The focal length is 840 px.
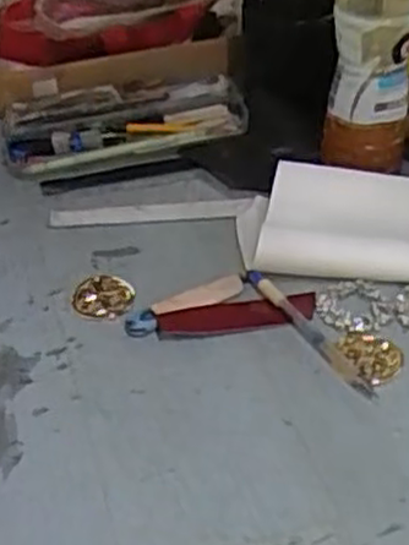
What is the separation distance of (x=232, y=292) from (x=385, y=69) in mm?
199

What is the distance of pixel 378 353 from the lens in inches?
22.08

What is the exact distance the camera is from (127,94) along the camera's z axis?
2.697 ft

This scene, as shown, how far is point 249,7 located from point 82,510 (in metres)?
0.49

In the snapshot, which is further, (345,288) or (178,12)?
(178,12)

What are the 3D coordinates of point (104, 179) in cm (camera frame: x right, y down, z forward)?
(-8.8, -8.1, 74.4)

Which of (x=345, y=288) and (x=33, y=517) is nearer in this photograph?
(x=33, y=517)

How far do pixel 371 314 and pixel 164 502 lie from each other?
0.674ft

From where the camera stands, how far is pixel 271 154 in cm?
74.1

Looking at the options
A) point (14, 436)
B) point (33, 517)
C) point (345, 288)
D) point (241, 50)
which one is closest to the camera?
point (33, 517)

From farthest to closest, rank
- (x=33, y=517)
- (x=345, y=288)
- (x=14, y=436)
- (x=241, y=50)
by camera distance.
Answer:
1. (x=241, y=50)
2. (x=345, y=288)
3. (x=14, y=436)
4. (x=33, y=517)

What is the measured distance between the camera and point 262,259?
62.0 centimetres

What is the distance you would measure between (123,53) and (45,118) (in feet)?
0.39

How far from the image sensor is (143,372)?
55.8cm

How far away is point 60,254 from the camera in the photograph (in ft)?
2.18

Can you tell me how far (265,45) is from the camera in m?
0.82

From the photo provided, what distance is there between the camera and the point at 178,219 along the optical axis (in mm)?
695

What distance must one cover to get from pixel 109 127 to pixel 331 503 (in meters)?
0.43

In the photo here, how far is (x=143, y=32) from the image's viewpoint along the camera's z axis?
0.89 meters

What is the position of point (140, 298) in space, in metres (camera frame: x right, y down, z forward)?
(-0.048, 0.019, 0.621)

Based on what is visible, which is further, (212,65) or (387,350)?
(212,65)

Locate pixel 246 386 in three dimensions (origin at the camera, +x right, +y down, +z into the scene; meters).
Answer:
(0.028, 0.074, 0.547)

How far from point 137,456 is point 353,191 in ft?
0.92
